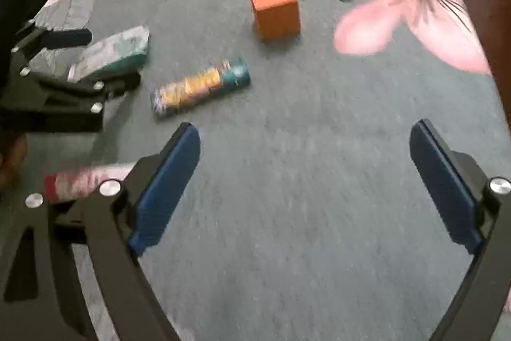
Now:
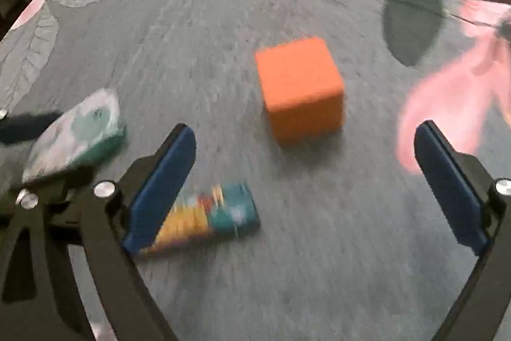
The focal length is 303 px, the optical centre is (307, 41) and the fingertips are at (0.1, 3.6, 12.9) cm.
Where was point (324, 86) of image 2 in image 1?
out of view
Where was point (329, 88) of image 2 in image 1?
out of view
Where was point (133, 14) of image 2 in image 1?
out of view
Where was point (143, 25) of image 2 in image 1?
out of view
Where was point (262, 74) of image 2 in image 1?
out of view
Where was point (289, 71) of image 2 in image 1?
out of view
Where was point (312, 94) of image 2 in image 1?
[281, 2]
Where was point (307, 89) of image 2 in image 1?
[278, 0]
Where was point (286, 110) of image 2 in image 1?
[266, 10]
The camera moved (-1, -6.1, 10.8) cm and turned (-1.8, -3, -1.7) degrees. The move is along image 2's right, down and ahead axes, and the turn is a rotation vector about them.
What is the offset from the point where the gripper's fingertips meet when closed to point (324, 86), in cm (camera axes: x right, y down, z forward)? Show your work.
Same point in image 1: out of view, so can't triangulate
Estimated depth ≈ 12.9 cm
Right of the camera = (x − centre x) × depth ÷ focal length = (324 − 307) × 12.9 ÷ 303 = 0.7 cm
Down from the camera = (y − centre y) × depth ÷ focal length = (86 − 41) × 12.9 ÷ 303 = 1.9 cm
Offset = (right, down, depth) − fingertips = (0.7, 1.9, 12.9) − (0.1, 3.6, 12.9) = (0.6, -1.7, 0.0) cm
Between the fingers? maybe
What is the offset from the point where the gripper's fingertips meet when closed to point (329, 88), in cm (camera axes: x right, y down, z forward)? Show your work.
Same point in image 1: out of view, so can't triangulate
Estimated depth ≈ 12.8 cm
Right of the camera = (x − centre x) × depth ÷ focal length = (329 − 307) × 12.8 ÷ 303 = 0.9 cm
Down from the camera = (y − centre y) × depth ÷ focal length = (88 − 41) × 12.8 ÷ 303 = 2.0 cm
Offset = (right, down, depth) − fingertips = (0.9, 2.0, 12.8) − (0.1, 3.6, 12.9) = (0.8, -1.6, -0.1) cm
Between the fingers? maybe
